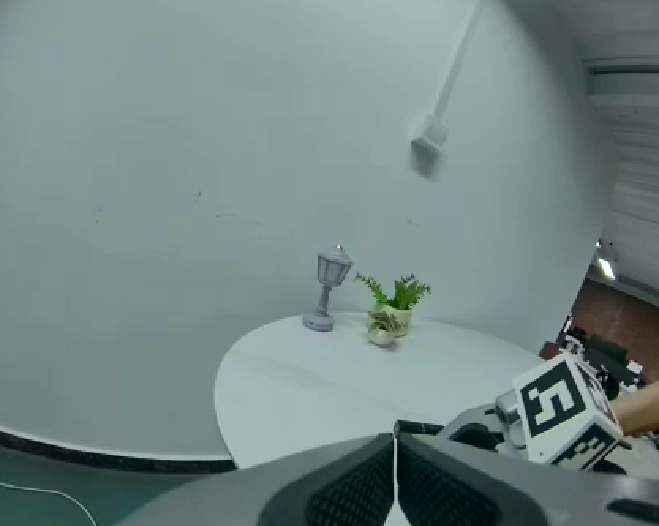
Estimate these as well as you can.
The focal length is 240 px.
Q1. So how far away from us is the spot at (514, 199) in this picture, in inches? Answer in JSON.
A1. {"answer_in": 33.8}

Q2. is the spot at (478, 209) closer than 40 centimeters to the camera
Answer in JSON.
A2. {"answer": false}

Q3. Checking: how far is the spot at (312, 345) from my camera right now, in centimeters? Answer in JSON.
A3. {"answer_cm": 46.6}

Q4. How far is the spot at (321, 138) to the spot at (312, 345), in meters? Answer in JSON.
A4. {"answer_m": 0.509}

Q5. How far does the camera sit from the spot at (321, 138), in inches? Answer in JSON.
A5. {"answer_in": 24.4}

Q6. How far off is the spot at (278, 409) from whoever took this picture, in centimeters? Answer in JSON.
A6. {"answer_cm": 27.4}

